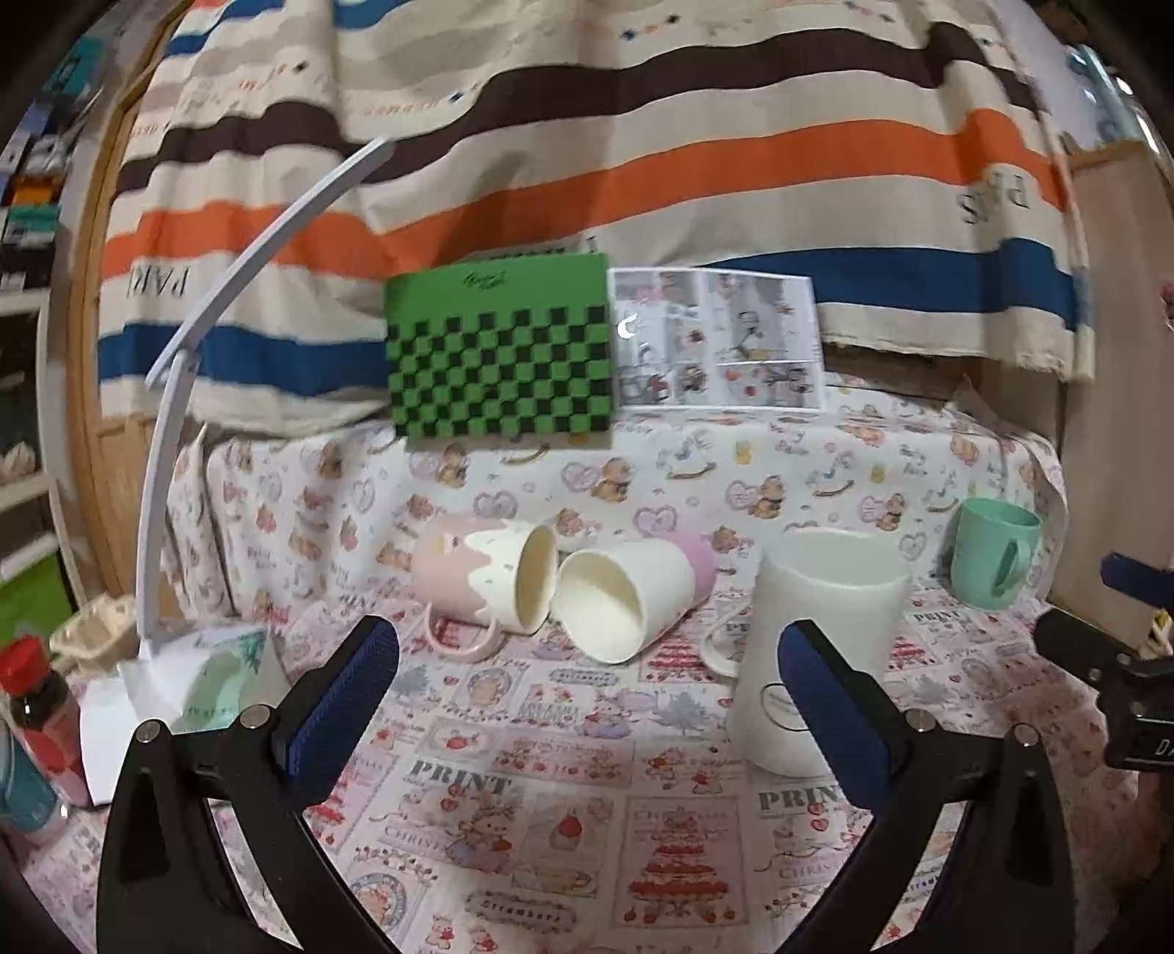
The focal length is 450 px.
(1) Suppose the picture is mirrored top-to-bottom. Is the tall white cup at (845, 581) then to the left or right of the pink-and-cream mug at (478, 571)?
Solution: right
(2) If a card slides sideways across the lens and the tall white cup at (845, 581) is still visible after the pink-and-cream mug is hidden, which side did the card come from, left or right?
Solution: left
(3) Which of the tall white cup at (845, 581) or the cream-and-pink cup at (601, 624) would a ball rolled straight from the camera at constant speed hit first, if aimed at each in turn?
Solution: the tall white cup
